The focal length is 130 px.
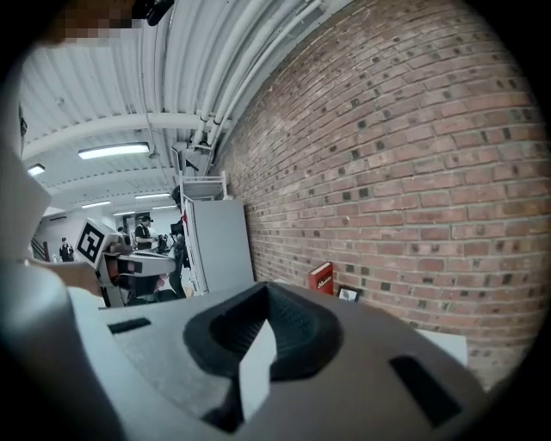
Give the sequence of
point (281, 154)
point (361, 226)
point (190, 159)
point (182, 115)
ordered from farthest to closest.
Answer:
point (190, 159), point (182, 115), point (281, 154), point (361, 226)

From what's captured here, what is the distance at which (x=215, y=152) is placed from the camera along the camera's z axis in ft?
7.691

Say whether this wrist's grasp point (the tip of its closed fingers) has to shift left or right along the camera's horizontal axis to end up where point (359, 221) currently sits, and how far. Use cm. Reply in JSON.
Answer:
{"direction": "right", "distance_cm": 39.7}

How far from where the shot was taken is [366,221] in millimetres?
487

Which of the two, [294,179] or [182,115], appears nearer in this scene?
[294,179]

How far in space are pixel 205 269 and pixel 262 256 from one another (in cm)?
54.0

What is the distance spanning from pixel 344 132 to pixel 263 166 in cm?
69.2

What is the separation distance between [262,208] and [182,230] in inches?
40.67

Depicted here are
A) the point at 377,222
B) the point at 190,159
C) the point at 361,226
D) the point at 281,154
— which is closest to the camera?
the point at 377,222

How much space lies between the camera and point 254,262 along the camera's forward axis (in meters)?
1.397

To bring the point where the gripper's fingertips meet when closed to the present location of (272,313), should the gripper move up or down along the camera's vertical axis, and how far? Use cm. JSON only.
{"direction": "down", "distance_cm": 2.5}

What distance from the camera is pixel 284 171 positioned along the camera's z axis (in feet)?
2.825

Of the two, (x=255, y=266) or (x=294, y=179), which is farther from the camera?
(x=255, y=266)

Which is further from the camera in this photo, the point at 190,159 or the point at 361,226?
the point at 190,159

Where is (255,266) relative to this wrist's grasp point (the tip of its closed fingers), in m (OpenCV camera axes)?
(-0.172, 0.474, 1.291)

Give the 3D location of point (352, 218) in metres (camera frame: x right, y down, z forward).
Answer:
(0.371, -0.005, 0.538)

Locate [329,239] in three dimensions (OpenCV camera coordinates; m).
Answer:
(0.306, 0.104, 0.649)

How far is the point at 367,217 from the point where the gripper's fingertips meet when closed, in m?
0.563

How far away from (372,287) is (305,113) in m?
0.995

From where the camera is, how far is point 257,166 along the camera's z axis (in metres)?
1.125

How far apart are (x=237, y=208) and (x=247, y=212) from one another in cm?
15.4

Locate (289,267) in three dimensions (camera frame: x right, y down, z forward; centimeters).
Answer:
(13.7, 36.0, 93.3)

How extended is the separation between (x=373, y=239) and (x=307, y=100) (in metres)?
0.832

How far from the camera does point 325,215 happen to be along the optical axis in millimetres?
656

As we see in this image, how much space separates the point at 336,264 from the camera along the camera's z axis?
2.049 ft

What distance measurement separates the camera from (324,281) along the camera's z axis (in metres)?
0.582

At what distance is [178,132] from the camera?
1.678 metres
